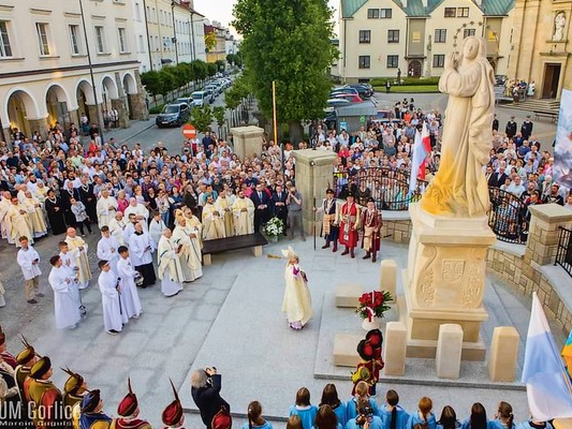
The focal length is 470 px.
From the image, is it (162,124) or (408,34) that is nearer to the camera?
(162,124)

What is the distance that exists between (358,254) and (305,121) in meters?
15.2

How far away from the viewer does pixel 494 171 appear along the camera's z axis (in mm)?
14223

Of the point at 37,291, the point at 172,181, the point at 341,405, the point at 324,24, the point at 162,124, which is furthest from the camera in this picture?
the point at 162,124

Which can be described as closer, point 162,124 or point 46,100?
point 46,100

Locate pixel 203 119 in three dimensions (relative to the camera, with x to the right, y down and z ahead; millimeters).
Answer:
(-3966, -4566, 22655)

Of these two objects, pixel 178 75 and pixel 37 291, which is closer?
pixel 37 291

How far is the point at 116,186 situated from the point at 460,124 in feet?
36.9

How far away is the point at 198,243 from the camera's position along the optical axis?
11.0m

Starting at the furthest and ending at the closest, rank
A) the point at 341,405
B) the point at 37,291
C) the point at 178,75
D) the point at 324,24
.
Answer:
1. the point at 178,75
2. the point at 324,24
3. the point at 37,291
4. the point at 341,405

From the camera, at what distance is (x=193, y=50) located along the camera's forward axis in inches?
2438

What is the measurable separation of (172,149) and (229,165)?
11.3 metres

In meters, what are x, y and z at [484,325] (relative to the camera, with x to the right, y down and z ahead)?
(3.63, 2.03, 8.51)

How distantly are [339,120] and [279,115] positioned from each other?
3.30 metres

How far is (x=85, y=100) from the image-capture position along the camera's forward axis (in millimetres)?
32244

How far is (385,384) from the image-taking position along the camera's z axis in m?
7.32

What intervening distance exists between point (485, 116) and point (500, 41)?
57.2m

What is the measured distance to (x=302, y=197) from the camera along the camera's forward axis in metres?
12.9

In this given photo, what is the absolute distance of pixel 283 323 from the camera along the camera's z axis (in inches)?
354

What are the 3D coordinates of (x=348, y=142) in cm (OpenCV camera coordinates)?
(275, -320, 2066)

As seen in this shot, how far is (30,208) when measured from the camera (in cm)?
1350

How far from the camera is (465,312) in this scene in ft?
24.0

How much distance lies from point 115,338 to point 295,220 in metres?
5.78
